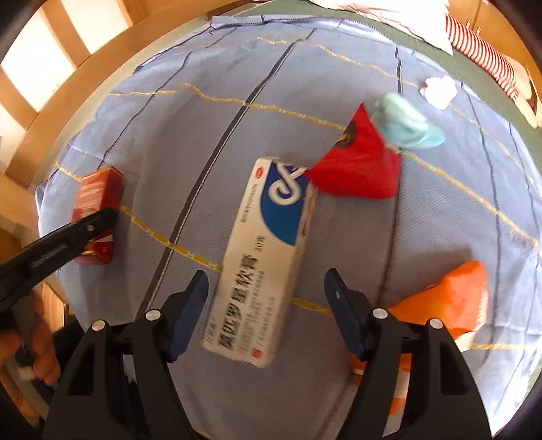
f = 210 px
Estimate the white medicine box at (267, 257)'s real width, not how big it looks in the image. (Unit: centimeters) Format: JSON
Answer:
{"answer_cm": 5.0}
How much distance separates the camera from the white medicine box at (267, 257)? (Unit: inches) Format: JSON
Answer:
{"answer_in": 5.2}
